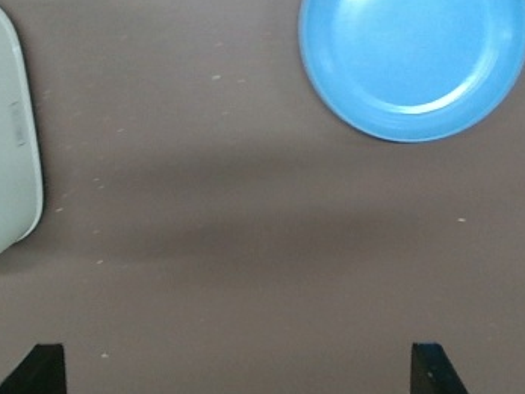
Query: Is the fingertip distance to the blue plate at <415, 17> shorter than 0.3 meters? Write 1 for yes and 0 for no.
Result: 0
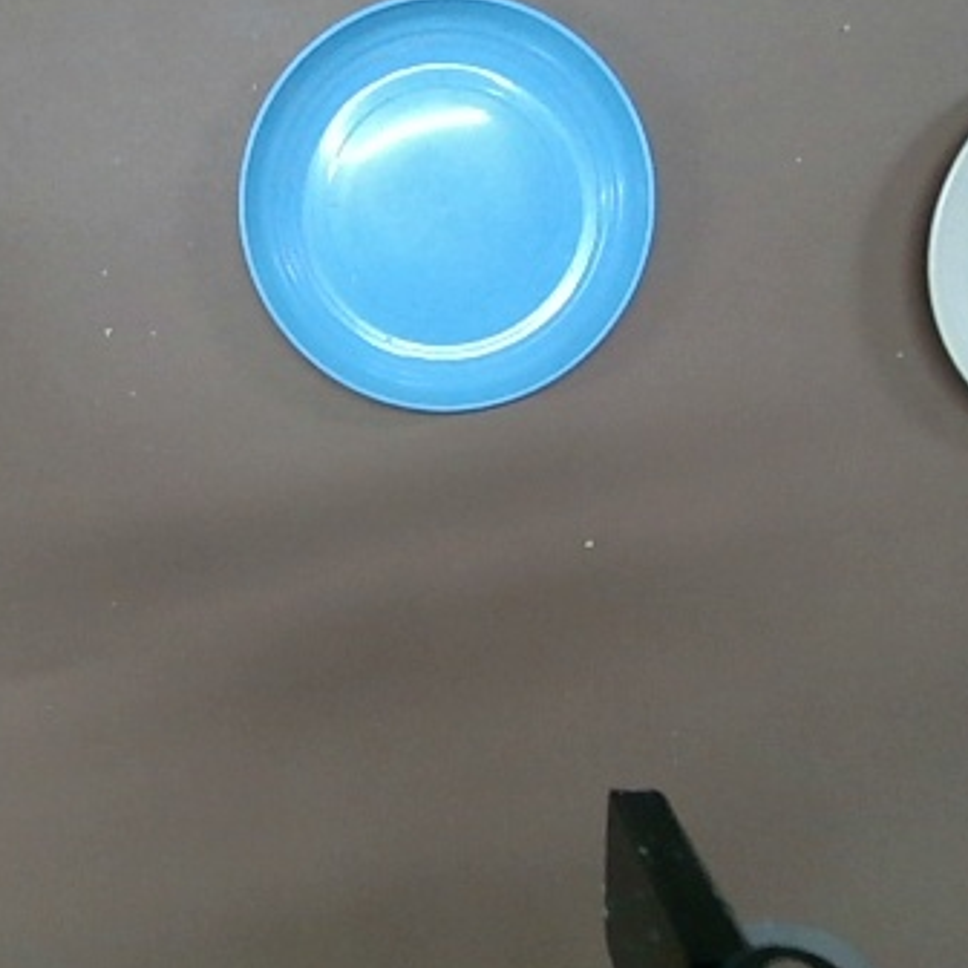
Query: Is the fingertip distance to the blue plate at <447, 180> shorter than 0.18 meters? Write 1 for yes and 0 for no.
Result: 0
